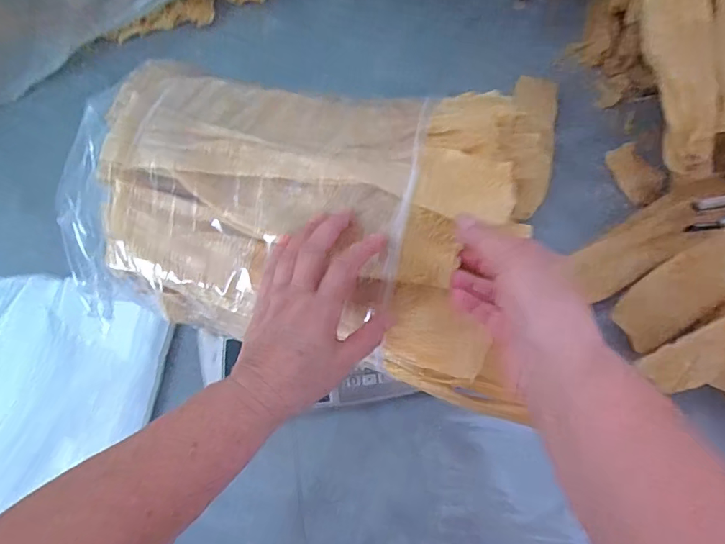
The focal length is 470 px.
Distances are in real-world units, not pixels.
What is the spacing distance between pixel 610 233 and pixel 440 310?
45.2cm

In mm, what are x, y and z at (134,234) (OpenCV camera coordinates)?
(-206, -33, 420)

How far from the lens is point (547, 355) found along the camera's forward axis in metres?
0.248

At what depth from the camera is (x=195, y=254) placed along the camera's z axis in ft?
1.373

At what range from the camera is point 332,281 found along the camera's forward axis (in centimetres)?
34.8

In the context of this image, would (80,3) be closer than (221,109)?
No

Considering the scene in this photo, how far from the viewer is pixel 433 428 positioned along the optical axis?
607 mm

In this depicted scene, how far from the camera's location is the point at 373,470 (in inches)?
23.45

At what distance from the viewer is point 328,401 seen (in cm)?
60.4

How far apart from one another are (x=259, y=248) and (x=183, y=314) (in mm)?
132

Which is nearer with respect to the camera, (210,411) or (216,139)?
(210,411)

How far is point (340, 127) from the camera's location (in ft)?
1.351

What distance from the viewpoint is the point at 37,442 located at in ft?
1.849

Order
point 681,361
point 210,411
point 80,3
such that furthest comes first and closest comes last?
point 80,3, point 681,361, point 210,411

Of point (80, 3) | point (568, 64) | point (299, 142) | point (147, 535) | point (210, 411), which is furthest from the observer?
point (80, 3)

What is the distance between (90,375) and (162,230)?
294mm

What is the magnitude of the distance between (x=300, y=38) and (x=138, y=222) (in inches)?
28.86

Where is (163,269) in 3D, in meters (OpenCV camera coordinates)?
(-0.182, -0.002, 0.426)

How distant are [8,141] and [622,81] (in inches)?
47.73

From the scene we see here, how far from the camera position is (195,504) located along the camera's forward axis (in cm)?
28.7

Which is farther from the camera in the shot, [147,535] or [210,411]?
[210,411]

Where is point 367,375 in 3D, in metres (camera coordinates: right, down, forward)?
(0.007, 0.134, 0.604)

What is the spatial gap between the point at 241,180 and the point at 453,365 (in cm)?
23.7
